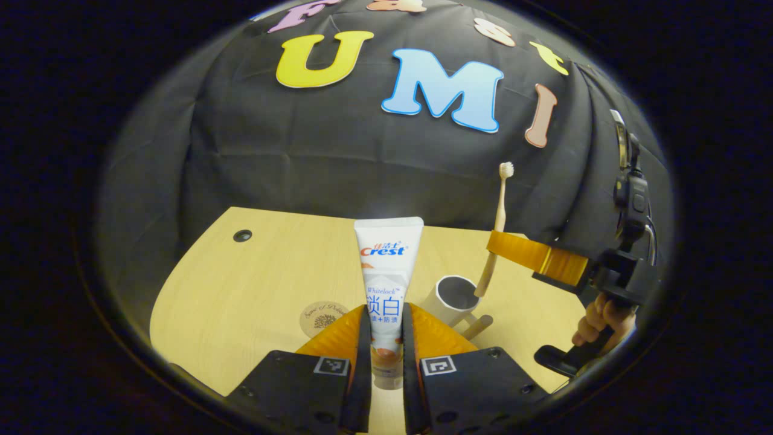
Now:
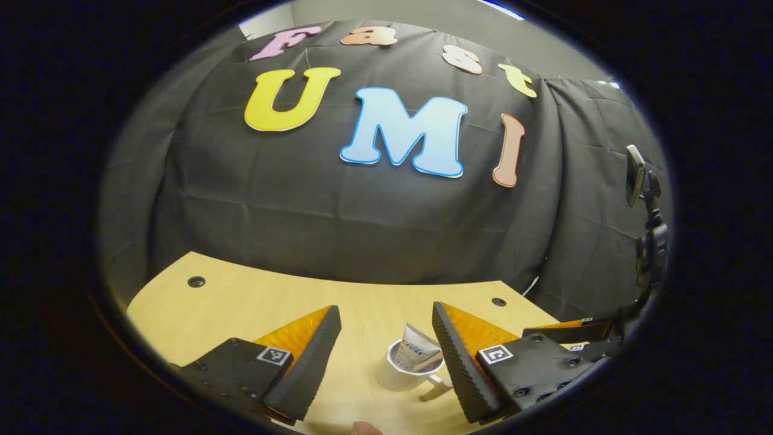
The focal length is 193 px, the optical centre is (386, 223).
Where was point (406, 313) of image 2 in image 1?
[442, 255]
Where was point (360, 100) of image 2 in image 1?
[397, 59]
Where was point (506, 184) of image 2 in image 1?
[537, 144]
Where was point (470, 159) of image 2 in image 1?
[505, 118]
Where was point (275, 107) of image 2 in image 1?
[309, 67]
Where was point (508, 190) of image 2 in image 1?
[538, 149]
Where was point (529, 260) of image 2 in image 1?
[552, 218]
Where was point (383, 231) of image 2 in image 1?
[422, 176]
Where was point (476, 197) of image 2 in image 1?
[509, 152]
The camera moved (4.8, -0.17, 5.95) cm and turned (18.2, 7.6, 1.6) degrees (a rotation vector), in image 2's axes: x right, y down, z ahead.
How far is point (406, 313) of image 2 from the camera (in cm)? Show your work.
Match in image 1: (442, 255)
Lens distortion: too large to triangulate
Depth ≈ 45.1 cm
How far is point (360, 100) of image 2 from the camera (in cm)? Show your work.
Match in image 1: (397, 59)
Lens distortion: too large to triangulate
Depth ≈ 57.8 cm
